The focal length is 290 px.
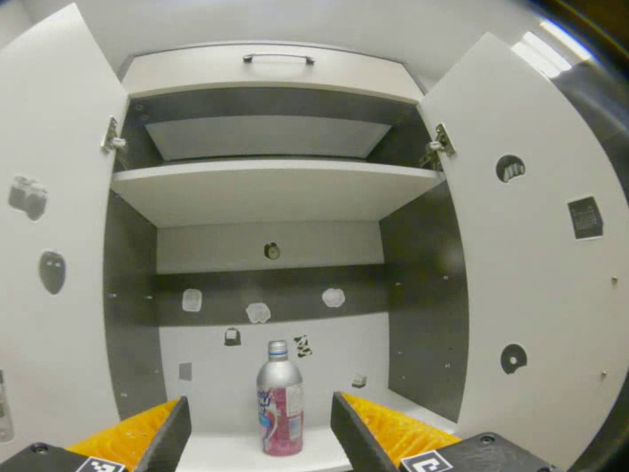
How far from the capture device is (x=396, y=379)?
515 millimetres

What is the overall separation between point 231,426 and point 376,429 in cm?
42.3

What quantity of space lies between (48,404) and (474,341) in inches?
18.31

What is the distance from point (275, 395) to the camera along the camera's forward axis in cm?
28.6

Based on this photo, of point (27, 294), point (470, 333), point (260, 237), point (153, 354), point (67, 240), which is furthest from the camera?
point (260, 237)

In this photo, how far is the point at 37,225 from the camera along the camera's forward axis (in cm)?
13.4

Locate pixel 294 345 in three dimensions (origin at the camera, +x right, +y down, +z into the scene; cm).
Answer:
(-3.4, 23.9, 50.8)

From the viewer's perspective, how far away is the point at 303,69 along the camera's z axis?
1.234ft

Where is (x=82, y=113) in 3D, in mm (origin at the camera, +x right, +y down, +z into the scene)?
(-217, -154, 186)

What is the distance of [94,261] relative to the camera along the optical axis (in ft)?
0.733

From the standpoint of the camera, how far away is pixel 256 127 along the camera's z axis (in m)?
0.474

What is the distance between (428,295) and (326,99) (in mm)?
396

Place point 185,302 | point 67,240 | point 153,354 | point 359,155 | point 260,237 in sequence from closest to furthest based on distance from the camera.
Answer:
point 67,240, point 153,354, point 185,302, point 260,237, point 359,155

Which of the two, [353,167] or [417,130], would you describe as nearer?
[353,167]

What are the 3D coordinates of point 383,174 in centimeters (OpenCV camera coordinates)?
(10.1, -10.1, 39.1)

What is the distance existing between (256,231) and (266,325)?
20.9 cm

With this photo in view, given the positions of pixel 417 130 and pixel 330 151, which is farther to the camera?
pixel 330 151

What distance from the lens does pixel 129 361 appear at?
0.939 ft

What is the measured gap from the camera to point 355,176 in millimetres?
391

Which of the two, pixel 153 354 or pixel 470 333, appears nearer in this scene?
pixel 470 333

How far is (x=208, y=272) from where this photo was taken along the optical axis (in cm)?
49.9

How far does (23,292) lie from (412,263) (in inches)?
21.29

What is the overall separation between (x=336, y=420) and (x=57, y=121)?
32.7cm
